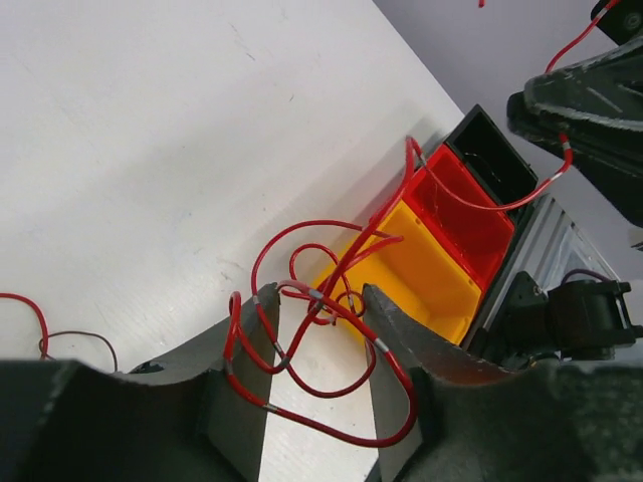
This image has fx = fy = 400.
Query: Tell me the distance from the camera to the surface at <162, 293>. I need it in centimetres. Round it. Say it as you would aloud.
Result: thirty-four centimetres
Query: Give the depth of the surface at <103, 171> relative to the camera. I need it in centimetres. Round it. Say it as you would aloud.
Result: thirty-five centimetres
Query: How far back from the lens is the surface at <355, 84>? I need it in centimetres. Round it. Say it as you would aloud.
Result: fifty-five centimetres
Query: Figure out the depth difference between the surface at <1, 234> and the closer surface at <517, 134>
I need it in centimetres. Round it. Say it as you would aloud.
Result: seventeen centimetres
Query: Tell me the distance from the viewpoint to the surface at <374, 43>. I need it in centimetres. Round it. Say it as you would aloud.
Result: sixty centimetres
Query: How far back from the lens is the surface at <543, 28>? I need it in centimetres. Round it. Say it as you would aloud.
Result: fifty-eight centimetres
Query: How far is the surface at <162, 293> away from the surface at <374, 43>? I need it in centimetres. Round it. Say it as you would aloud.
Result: forty-nine centimetres
